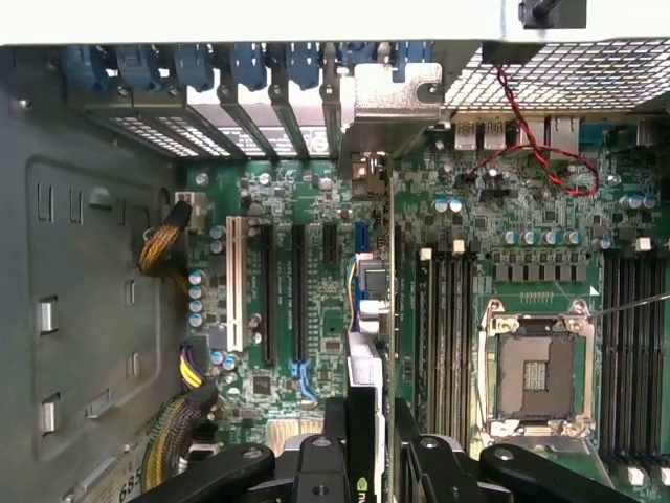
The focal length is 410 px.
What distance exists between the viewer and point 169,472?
198 millimetres

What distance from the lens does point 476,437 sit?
273 mm

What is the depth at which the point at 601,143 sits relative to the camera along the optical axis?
0.264 m

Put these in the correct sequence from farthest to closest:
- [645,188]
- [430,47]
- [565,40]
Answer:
1. [645,188]
2. [430,47]
3. [565,40]

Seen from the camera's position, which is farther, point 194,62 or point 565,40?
point 194,62

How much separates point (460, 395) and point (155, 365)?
19.4cm

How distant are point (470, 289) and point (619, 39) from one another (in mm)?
171

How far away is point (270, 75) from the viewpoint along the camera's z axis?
16.0cm

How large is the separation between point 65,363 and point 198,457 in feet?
0.467

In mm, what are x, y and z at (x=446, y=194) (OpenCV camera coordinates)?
(74, -41, 270)

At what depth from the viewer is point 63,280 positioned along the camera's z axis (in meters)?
0.163

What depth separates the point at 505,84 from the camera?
0.154m

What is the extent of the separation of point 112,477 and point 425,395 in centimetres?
18.4

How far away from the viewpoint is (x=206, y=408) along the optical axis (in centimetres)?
21.3

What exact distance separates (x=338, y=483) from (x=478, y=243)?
200mm

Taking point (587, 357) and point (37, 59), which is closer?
point (37, 59)

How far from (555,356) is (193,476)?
0.256m

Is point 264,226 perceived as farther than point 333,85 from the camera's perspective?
Yes

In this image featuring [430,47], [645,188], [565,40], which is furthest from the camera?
[645,188]

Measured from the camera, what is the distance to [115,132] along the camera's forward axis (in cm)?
19.9

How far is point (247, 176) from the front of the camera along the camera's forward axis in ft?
0.892

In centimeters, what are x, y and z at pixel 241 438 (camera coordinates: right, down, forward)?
(-6.3, 12.3, 27.8)

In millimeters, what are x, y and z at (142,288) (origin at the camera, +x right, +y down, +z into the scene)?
(-107, 18, 229)
